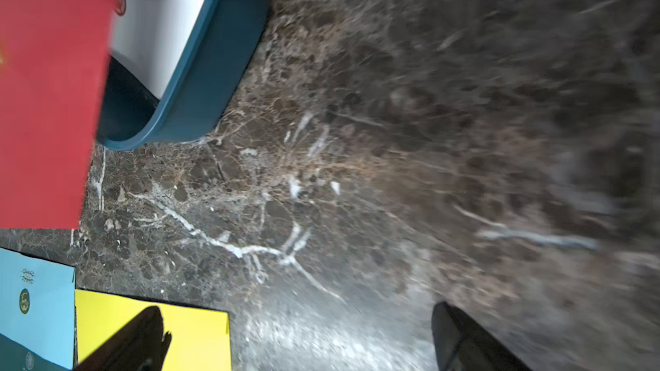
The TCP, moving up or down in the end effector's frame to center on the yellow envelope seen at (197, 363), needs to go 161 mm down.
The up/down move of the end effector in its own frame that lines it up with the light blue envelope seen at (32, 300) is 222 mm down.
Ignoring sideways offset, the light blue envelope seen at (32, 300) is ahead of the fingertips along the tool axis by 176 mm.
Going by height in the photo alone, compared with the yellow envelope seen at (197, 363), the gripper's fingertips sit higher.
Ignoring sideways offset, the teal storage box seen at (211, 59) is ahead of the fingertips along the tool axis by 118 mm.
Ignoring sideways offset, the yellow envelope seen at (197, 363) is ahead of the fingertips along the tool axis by 74 mm.
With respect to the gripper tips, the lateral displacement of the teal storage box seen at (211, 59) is 56 mm to the left.
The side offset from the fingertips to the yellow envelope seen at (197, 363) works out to 87 mm to the left.
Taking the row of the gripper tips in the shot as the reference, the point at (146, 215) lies above it.
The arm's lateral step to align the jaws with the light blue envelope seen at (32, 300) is 348 mm to the left.
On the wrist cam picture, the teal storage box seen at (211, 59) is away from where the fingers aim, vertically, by 64 mm up.
